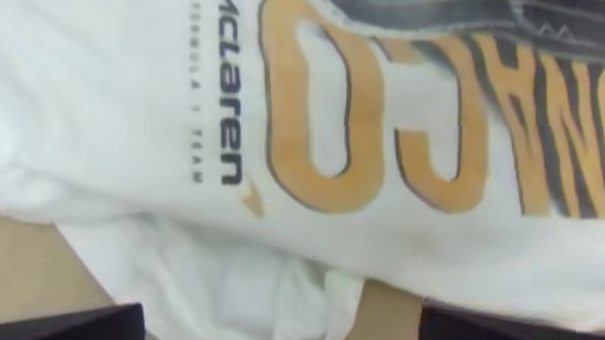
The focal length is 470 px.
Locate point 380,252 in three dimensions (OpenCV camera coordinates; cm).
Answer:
(3.6, 3.8, 21.2)

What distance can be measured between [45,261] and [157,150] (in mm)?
71

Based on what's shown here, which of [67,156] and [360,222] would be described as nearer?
[67,156]

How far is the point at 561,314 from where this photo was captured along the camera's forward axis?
0.759 ft

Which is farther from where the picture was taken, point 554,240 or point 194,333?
point 554,240

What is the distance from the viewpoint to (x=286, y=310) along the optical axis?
200 millimetres

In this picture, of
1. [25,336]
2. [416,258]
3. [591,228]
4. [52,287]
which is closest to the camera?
[25,336]

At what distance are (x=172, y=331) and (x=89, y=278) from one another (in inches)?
1.69

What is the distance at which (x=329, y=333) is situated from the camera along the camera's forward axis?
0.660 ft

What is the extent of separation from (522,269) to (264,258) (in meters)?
0.138

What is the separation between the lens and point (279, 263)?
206 millimetres

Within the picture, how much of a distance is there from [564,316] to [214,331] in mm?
193

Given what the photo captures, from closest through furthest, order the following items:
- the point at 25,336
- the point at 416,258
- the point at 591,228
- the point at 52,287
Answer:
the point at 25,336 → the point at 52,287 → the point at 416,258 → the point at 591,228

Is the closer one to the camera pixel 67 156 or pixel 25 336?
pixel 25 336

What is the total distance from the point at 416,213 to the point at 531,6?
173 mm

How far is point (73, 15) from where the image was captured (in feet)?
0.628

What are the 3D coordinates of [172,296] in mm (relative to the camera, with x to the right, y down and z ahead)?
(-56, 54, 194)

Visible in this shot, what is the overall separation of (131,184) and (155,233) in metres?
0.026

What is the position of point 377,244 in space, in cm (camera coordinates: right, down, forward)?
(3.4, 3.4, 21.1)

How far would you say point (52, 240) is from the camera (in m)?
0.187

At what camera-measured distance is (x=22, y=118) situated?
183mm

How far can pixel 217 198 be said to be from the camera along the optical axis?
193 mm

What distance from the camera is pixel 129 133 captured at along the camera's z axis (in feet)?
0.616
